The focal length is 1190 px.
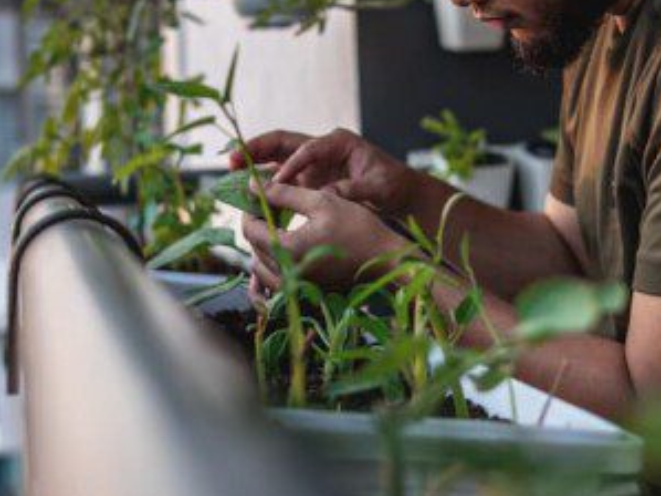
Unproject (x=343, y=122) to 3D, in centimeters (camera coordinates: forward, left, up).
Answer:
(243, -3, 26)

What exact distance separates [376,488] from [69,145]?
187 centimetres

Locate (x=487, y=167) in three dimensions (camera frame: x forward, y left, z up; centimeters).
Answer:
(214, -29, 15)

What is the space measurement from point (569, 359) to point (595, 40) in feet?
1.82

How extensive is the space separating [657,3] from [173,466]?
41.1 inches

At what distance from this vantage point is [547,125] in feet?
7.65

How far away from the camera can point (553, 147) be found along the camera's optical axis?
2.22 meters

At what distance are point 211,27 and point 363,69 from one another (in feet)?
6.14

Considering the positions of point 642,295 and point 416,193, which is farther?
point 416,193

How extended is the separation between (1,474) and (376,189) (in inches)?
494

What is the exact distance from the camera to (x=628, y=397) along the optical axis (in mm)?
1025

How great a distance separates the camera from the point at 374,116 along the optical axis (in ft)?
7.50

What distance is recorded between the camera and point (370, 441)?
499 mm

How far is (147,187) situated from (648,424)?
1.35 metres

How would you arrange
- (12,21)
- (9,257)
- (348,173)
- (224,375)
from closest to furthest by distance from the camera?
(224,375) → (9,257) → (348,173) → (12,21)

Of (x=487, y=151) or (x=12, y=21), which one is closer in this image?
(x=487, y=151)

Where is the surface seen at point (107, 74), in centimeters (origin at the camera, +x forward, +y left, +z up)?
(238, 45, 35)

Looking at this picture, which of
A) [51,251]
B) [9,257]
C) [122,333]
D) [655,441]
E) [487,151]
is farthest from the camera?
[487,151]

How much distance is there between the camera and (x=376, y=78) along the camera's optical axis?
89.8 inches

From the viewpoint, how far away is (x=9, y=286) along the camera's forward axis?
1067mm

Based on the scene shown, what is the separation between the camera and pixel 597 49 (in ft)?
4.71

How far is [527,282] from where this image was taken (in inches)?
60.4

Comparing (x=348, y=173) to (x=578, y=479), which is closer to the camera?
(x=578, y=479)
